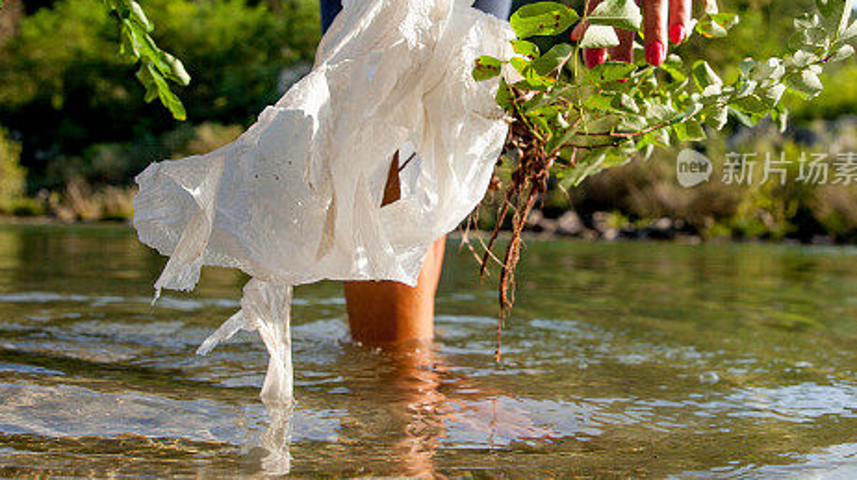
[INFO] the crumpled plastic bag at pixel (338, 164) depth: 111.1 cm
